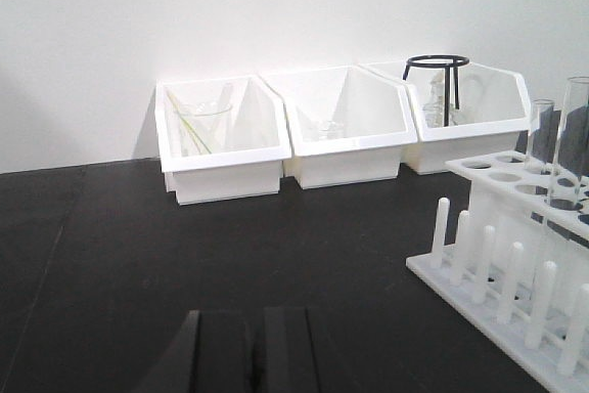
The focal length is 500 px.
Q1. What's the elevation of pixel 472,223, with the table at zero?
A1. About 0.058m

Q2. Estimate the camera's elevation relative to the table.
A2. About 0.259m

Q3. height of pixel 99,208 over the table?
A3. About 0.000m

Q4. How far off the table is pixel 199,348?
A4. About 0.194m

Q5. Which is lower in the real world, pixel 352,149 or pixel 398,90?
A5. Pixel 352,149

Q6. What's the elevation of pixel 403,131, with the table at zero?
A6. About 0.067m

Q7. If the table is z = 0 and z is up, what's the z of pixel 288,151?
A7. About 0.061m

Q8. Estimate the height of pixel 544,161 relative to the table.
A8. About 0.104m

